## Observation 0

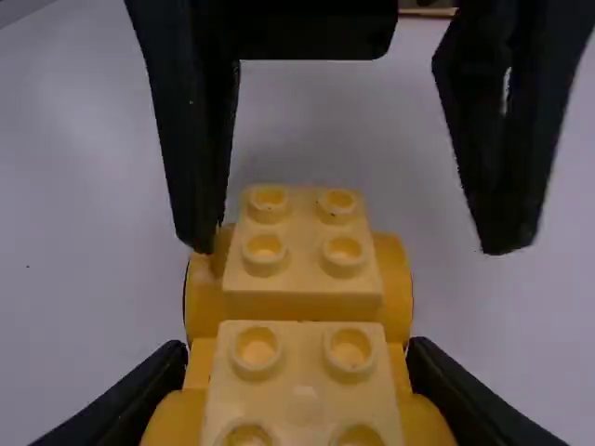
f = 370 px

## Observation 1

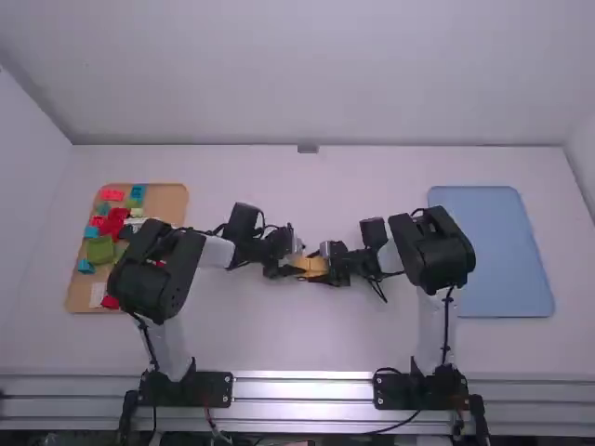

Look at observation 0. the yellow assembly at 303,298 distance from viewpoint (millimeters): 76
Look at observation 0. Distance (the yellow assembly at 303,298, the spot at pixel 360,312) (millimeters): 13
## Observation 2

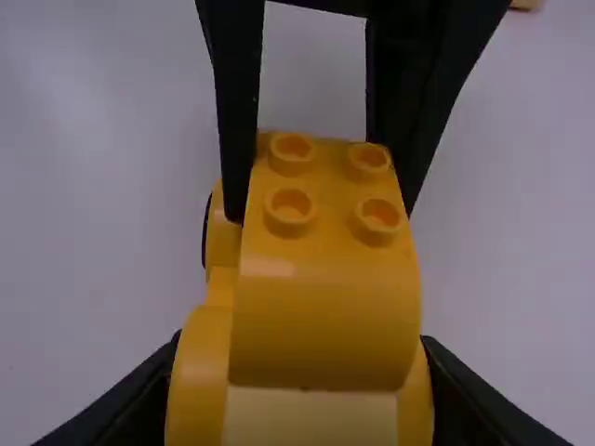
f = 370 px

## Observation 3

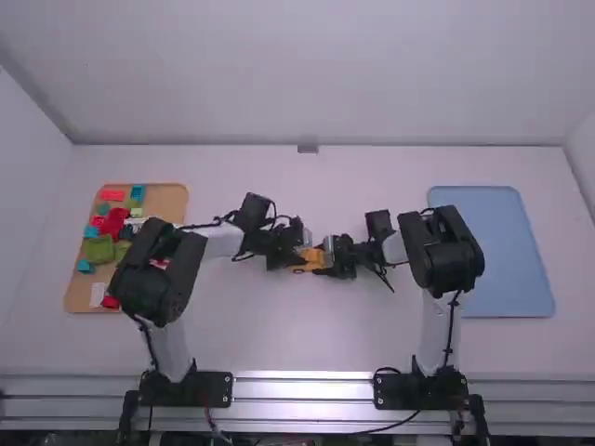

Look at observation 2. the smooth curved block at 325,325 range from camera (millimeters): 63
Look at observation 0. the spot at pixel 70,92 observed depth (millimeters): 213
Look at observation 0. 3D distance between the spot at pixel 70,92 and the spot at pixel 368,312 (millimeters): 224
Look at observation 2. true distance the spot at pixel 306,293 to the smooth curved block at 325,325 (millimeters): 7
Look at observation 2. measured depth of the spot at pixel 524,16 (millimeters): 356
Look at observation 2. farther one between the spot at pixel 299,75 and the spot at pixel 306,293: spot at pixel 299,75
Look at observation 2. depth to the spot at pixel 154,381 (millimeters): 73
